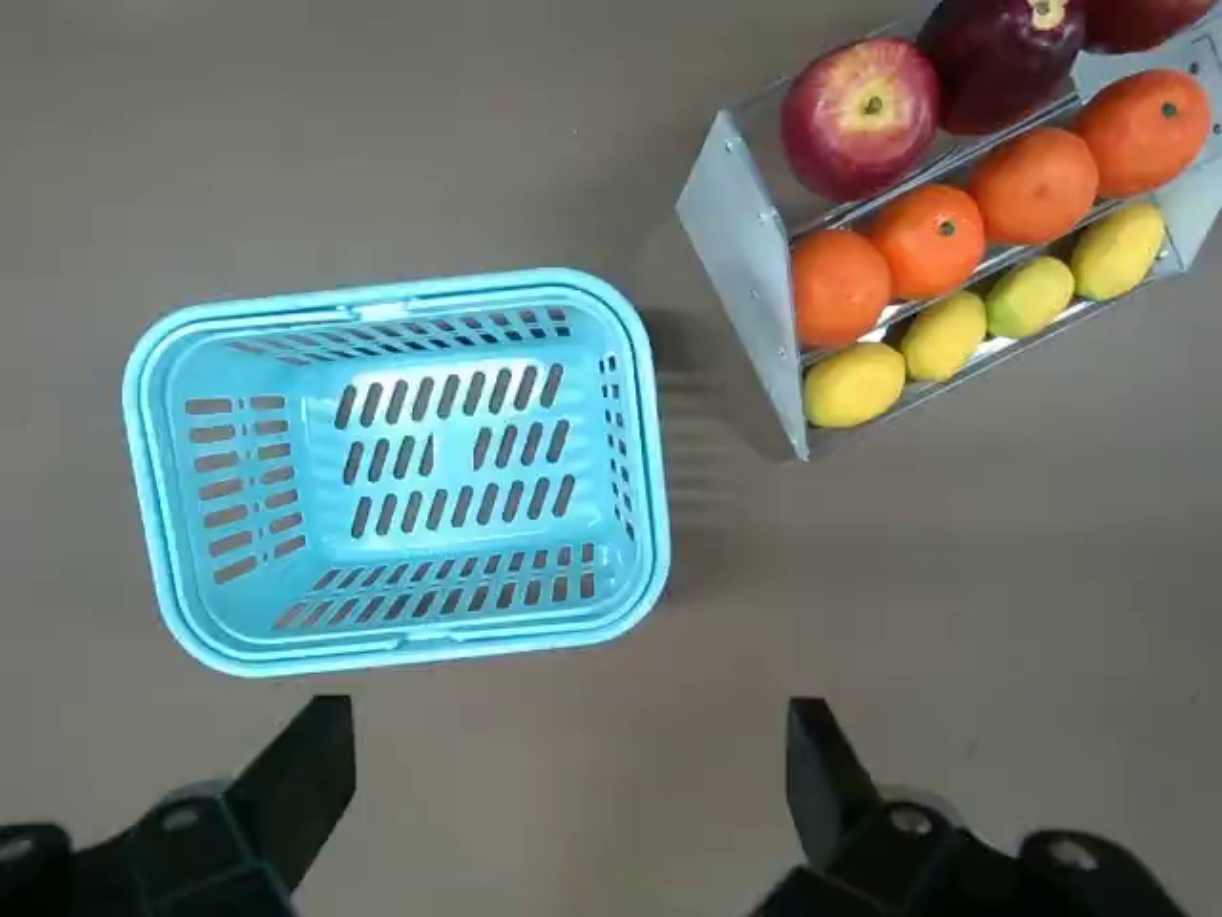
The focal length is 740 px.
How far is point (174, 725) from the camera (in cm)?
64.9
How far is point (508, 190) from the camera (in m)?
0.606
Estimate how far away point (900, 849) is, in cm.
9.1
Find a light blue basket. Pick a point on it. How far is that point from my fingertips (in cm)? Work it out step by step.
Where the fingertips would meet: at (575, 709), depth ≈ 15.6 cm
Light blue basket: at (405, 472), depth ≈ 63.1 cm
Ahead = object depth - fingertip depth = 63.1 - 15.6 = 47.5 cm
Right of the fingertips ≈ -16.9 cm
Down from the fingertips ≈ -4.8 cm
Total distance = sqrt(ahead^2 + right^2 + down^2) = sqrt(47.5^2 + (-16.9)^2 + (-4.8)^2) = 50.6 cm
